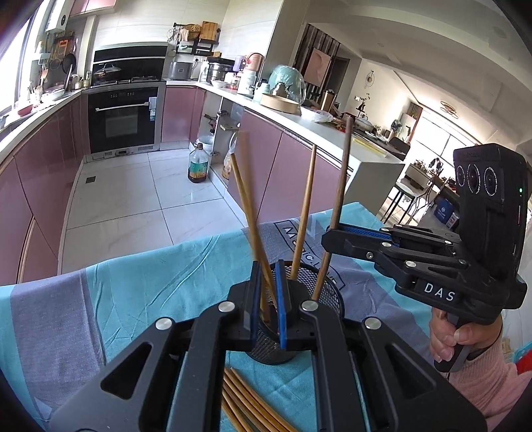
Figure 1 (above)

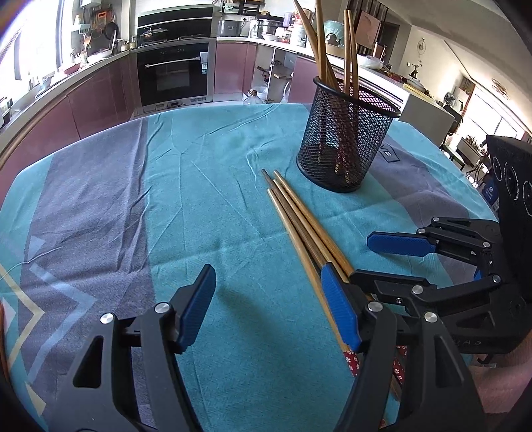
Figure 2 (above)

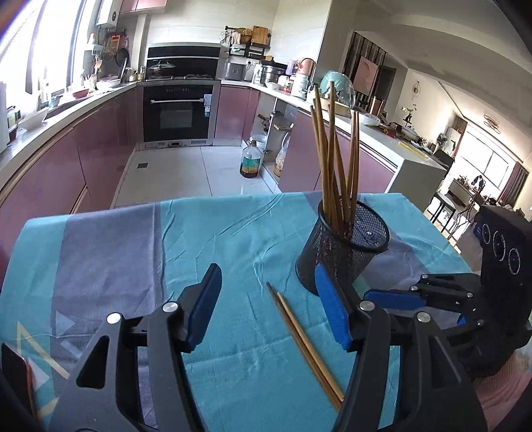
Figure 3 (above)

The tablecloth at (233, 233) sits 28.2 centimeters from the camera.
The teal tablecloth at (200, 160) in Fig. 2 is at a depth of 19.8 centimeters.
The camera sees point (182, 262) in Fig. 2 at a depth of 12.8 centimeters.
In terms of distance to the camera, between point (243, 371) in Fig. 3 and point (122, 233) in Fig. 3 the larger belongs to point (122, 233) in Fig. 3.
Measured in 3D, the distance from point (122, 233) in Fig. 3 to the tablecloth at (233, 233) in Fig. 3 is 15.9 centimeters.
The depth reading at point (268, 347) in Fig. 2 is 10.2 centimeters.
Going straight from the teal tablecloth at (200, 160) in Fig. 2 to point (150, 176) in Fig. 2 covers 5.4 centimeters.
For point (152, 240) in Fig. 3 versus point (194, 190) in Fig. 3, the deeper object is point (194, 190) in Fig. 3.
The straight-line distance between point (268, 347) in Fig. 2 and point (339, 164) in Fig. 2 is 15.9 centimeters.
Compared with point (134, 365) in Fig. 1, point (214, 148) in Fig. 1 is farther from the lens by 160.0 centimeters.
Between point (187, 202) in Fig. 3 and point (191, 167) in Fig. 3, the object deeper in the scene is point (191, 167) in Fig. 3.
